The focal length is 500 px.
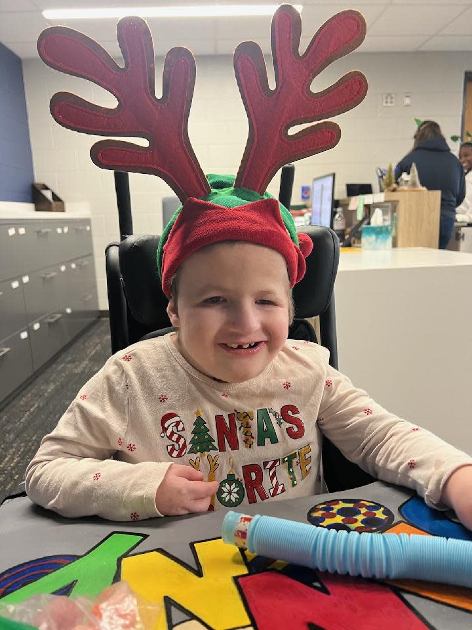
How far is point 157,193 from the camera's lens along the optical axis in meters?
5.04

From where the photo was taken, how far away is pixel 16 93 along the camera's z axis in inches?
185

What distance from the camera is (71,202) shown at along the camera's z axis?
201 inches

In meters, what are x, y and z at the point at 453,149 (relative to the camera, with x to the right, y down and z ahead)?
(2.34, -1.77, 5.32)

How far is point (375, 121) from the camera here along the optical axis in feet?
16.9

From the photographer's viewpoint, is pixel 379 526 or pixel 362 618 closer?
pixel 362 618

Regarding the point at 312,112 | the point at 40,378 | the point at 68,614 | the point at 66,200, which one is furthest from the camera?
the point at 66,200

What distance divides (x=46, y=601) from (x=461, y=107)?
5888 millimetres

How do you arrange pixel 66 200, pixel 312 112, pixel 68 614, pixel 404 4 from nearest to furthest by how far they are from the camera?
pixel 68 614
pixel 312 112
pixel 404 4
pixel 66 200

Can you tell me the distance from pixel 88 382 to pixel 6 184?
13.9 ft

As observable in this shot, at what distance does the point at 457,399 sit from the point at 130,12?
145 inches

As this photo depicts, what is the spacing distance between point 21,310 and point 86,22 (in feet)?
8.23

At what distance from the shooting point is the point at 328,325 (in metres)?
1.05

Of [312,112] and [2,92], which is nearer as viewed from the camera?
[312,112]

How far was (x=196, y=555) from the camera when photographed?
0.52 meters

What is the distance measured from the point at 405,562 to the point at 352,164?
5191 millimetres

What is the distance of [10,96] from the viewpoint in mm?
4551

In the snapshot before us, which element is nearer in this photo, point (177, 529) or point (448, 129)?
point (177, 529)

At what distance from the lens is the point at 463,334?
70.0 inches

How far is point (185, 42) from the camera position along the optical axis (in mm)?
4586

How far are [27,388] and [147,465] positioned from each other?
2.79 m

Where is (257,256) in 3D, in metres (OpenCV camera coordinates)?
(0.03, -0.08, 0.68)

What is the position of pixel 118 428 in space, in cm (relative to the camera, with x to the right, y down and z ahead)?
(-18, 17, 75)
